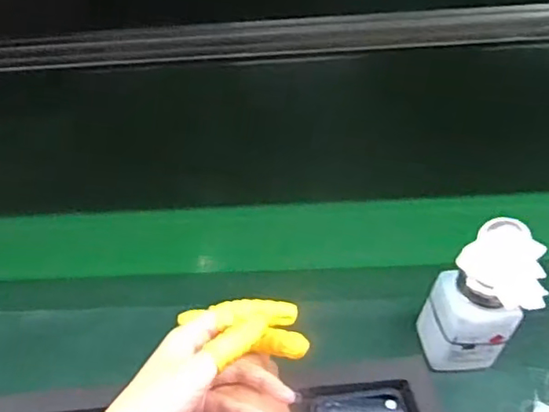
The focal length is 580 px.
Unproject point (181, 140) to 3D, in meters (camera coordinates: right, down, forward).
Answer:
(-0.194, -0.128, 1.168)

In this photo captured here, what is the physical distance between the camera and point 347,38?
48.47 inches

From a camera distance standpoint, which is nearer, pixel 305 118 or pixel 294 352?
pixel 294 352

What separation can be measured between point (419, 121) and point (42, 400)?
95.0 centimetres

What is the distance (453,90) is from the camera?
117.4 centimetres

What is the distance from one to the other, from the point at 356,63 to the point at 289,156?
21.7 centimetres

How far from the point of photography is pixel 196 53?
1147 millimetres

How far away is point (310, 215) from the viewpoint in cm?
67.0

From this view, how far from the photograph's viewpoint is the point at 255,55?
1194mm

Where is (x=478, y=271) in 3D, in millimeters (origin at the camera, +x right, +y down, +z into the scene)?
(149, 52, 465)

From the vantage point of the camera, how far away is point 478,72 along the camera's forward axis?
114.9cm

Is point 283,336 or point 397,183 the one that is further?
point 397,183

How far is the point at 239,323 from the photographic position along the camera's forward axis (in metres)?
0.359

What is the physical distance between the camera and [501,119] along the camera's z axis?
1.149 meters

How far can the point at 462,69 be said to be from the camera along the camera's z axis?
115.5 centimetres

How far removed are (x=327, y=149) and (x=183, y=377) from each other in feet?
3.110

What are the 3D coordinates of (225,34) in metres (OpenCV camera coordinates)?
(-0.107, -0.336, 1.193)

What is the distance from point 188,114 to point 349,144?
0.337m

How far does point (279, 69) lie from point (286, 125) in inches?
4.36

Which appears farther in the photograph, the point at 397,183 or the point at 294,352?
the point at 397,183

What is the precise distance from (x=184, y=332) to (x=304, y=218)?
0.329 m
